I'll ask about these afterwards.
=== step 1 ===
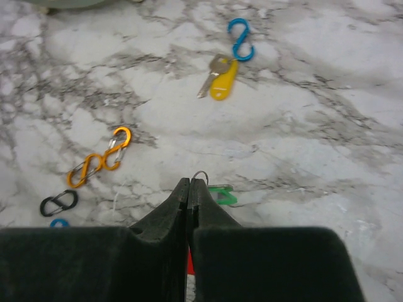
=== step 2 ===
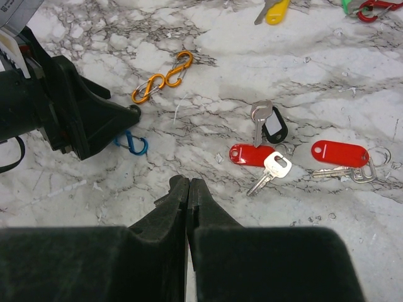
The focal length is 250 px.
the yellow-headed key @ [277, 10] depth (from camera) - 29.3 cm.
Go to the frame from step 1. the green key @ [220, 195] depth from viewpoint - 24.0 cm.
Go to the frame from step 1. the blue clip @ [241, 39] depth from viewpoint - 26.2 cm.
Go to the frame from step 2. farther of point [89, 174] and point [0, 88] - Point [89, 174].
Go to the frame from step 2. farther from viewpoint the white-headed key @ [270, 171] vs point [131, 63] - Point [131, 63].
